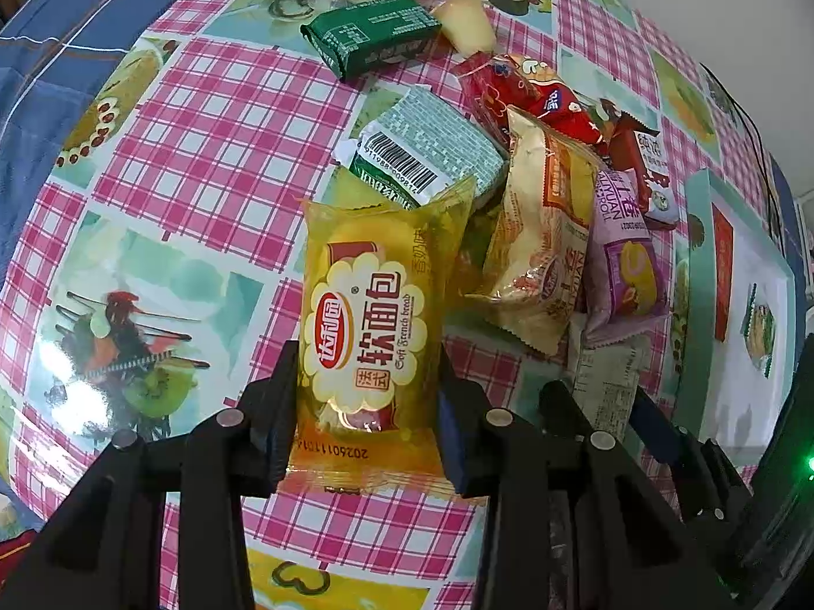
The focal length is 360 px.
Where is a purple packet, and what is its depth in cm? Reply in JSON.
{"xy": [625, 283], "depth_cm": 14.0}
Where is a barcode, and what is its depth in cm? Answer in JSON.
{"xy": [379, 144], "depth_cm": 15.0}
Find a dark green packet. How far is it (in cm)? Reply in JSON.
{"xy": [360, 36], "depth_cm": 16.6}
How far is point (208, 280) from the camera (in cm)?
15.5
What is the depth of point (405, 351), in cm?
9.0
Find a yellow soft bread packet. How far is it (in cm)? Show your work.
Pixel: (376, 273)
Endpoints: (300, 326), (440, 336)
Size in pixels = sqrt((440 - 300)**2 + (336 - 326)**2) = 140 px
Physical size ~ 3.9 cm
Distance = focal length * physical size / size in pixels = 360 * 3.9 / 140 = 10.0 cm
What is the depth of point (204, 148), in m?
0.170
